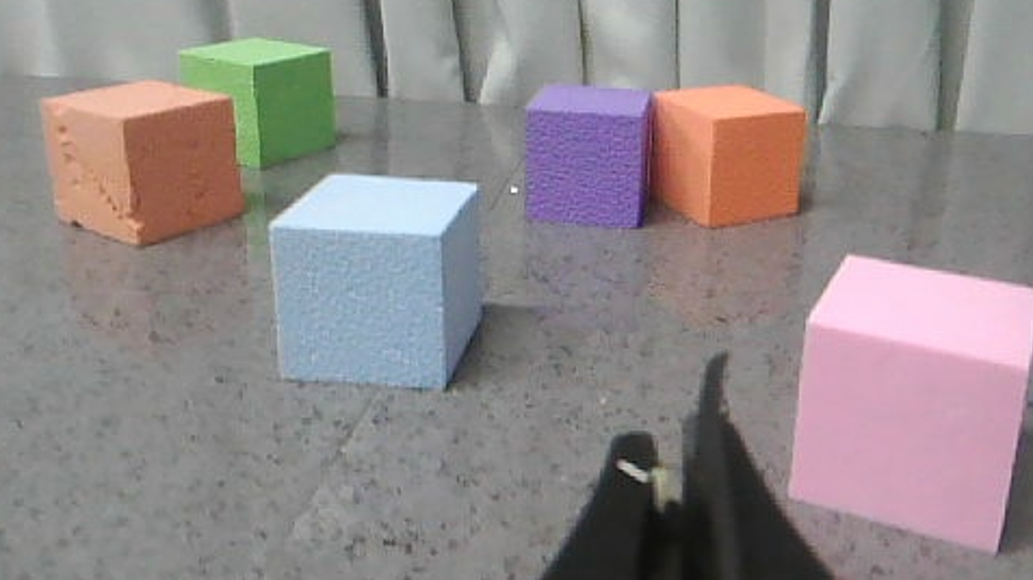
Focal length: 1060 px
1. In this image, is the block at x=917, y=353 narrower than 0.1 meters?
Yes.
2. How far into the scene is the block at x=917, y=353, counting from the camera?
29.9 centimeters, roughly.
